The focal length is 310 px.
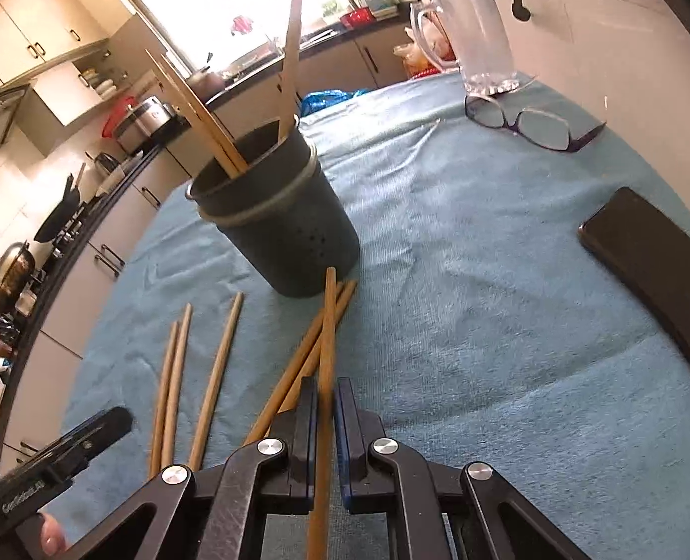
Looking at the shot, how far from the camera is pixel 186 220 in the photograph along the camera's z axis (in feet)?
1.360

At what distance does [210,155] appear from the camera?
1.400 meters

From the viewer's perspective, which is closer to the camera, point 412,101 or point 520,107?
point 520,107

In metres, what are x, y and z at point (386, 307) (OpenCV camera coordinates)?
(0.025, 0.016, 0.179)

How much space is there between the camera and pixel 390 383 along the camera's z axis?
149mm

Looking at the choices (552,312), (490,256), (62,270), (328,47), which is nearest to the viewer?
(552,312)

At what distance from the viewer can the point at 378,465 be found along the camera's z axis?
67 millimetres

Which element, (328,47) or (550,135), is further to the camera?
(328,47)

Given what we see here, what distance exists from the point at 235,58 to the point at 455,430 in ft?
7.079

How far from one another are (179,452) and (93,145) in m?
2.120

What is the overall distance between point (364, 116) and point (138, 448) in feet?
1.513

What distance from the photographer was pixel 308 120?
46.4 cm

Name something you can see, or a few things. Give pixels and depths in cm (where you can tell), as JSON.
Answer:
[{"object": "dark grey round utensil holder", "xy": [286, 231], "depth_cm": 16.8}, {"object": "loose wooden chopsticks", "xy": [215, 375], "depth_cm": 19.2}, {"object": "flat black phone", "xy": [660, 271]}]

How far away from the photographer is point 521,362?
0.416 ft

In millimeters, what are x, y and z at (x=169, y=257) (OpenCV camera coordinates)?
(-232, -35, 360)

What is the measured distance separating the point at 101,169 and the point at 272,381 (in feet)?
6.401

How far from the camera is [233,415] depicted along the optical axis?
171mm

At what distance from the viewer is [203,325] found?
0.239 meters
